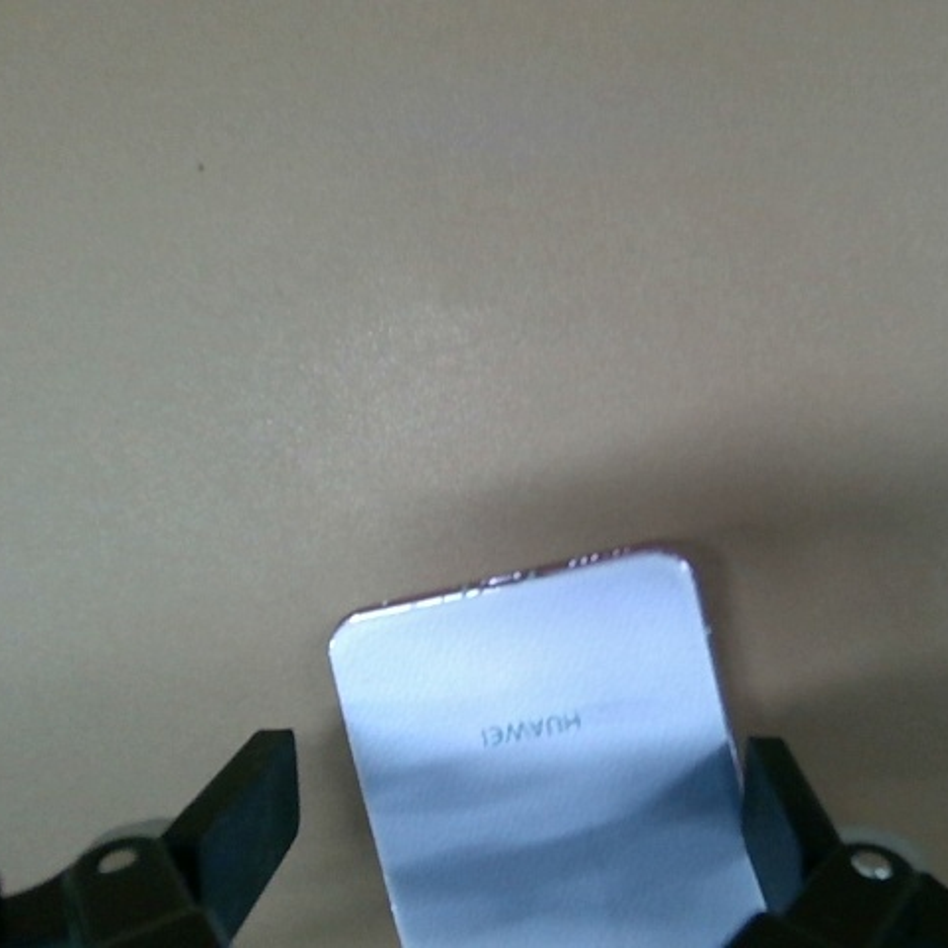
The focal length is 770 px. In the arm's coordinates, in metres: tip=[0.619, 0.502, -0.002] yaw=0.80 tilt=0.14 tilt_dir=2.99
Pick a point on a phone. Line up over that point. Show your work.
Phone: at (546, 761)
Spot straight below the gripper: (529, 755)
Offset right in the image ≈ 0.005 m
Offset up in the image ≈ 0.003 m
Image right, in the arm's axes = (cos(yaw), sin(yaw)) = (cos(0.80), sin(0.80)) = (0.697, 0.717)
Image up, in the arm's axes = (-sin(yaw), cos(yaw)) = (-0.717, 0.697)
Move = offset right * image right + offset up * image up = 0.005 * (0.697, 0.717) + 0.003 * (-0.717, 0.697) = (0.001, 0.006) m
Target = tip + move = (0.619, 0.502) + (0.001, 0.006) = (0.620, 0.508) m
Length of the move = sqrt(0.001^2 + 0.006^2) = 0.006 m
Lined up before moving (within 0.02 m)? 0.006 < 0.02, so yes
